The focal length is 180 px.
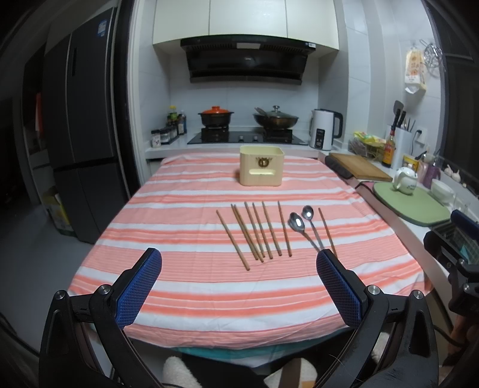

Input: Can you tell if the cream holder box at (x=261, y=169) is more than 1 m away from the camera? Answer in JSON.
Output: {"answer": false}
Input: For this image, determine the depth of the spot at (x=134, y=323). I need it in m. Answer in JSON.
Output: {"answer_m": 0.222}
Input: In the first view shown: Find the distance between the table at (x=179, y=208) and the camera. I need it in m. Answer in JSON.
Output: {"answer_m": 0.547}
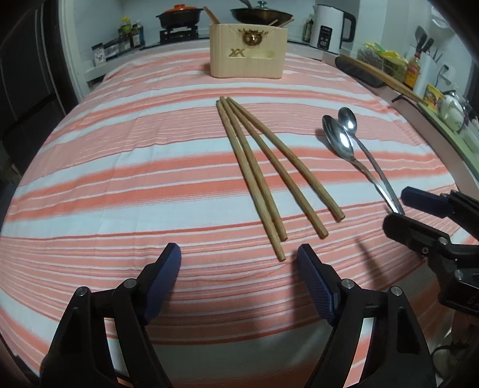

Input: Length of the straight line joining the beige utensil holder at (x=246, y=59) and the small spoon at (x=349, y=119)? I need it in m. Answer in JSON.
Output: {"answer_m": 0.236}
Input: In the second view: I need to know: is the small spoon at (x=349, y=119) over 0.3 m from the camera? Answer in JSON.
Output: {"answer": false}
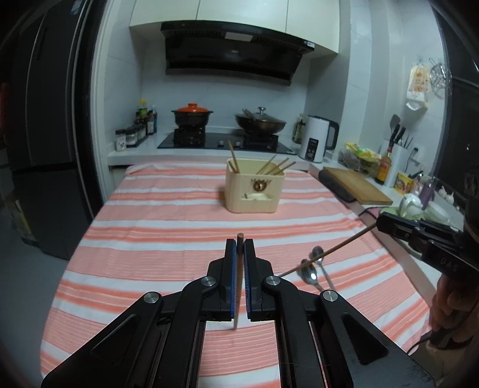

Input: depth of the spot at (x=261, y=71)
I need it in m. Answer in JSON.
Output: {"answer_m": 1.048}
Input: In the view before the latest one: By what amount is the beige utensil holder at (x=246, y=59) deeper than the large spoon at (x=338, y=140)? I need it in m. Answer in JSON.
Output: {"answer_m": 0.117}
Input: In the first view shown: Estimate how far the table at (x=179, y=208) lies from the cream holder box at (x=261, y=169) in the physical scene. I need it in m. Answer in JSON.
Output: {"answer_m": 0.315}
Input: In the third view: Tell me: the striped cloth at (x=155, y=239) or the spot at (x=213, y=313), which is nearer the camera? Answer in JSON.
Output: {"answer": "spot at (x=213, y=313)"}
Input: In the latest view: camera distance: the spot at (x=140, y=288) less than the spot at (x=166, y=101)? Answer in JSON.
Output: {"answer": true}
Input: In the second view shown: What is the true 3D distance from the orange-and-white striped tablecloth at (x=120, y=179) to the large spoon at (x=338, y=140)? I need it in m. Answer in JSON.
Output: {"answer_m": 0.238}
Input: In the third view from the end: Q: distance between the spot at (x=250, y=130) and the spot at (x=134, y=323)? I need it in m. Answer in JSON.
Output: {"answer_m": 1.494}
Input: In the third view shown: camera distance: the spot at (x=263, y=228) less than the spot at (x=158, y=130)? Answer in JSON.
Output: {"answer": true}
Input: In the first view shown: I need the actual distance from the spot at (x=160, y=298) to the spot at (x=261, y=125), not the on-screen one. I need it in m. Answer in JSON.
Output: {"answer_m": 1.150}
